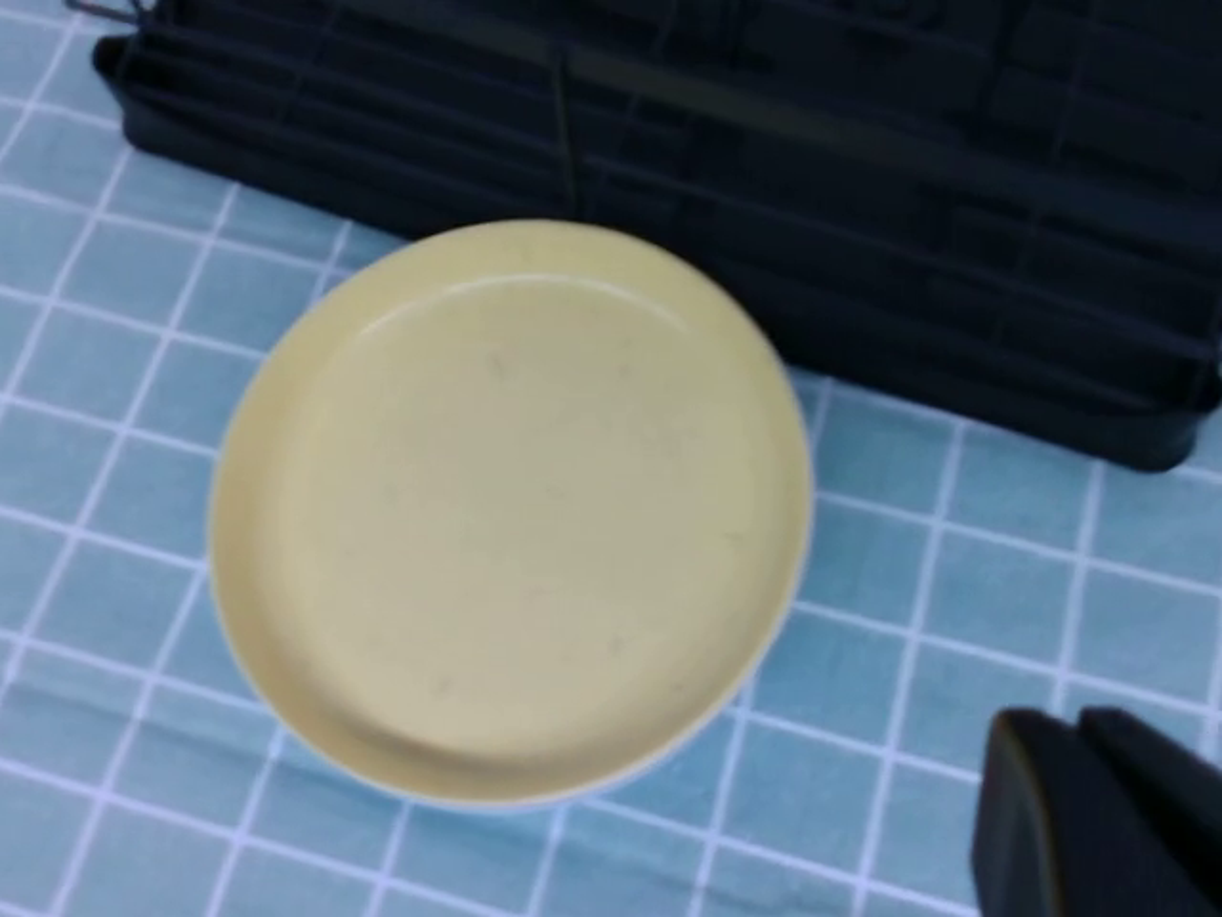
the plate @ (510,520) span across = 8 inches
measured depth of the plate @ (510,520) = 16 inches
